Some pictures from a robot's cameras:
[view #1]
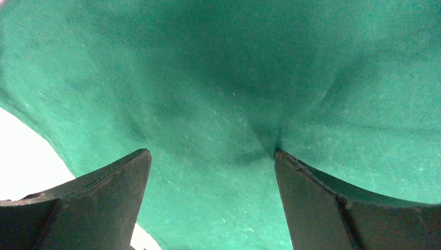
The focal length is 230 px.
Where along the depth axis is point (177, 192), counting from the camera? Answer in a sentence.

It's roughly 19.6 cm from the lens.

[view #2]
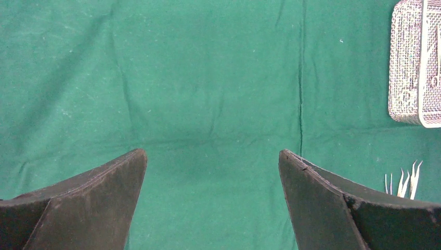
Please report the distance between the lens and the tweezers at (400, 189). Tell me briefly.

Estimated at 48.7 cm.

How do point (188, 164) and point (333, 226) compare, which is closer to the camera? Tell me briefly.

point (333, 226)

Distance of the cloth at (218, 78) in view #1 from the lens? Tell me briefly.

About 12.7 cm from the camera.

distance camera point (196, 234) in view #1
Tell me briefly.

Close to 23.1 cm.

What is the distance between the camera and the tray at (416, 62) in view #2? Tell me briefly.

39.5 cm, roughly.

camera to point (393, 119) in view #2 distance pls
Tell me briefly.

Close to 46.5 cm.

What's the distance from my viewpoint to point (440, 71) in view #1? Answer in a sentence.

I'd say 10.3 cm.

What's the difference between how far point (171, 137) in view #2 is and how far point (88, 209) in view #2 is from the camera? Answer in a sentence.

Depth difference is 28.0 cm.

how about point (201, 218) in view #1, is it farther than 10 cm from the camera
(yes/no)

Yes.

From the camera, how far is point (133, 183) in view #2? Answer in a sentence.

It's 12.7 cm away.

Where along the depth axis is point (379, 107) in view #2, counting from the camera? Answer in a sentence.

It's roughly 45.4 cm from the lens.

